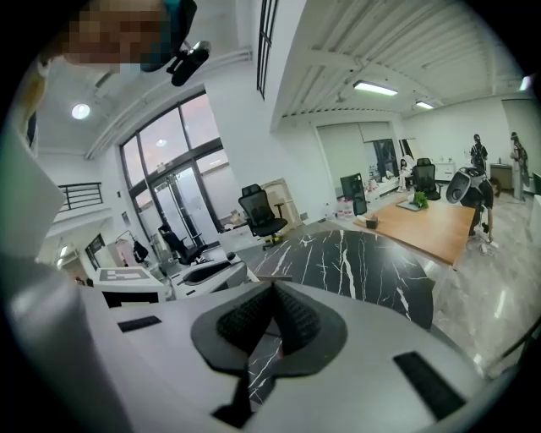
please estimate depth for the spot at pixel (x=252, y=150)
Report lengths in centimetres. 294.9 centimetres.
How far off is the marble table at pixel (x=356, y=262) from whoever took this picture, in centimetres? 45.8 centimetres.
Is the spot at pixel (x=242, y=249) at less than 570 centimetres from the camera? Yes.
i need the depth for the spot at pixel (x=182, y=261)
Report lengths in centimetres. 212.0 centimetres.
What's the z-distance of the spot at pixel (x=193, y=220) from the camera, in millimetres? 3405 millimetres.
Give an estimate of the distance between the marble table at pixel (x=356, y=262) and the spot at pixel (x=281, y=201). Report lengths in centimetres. 279.9 centimetres.
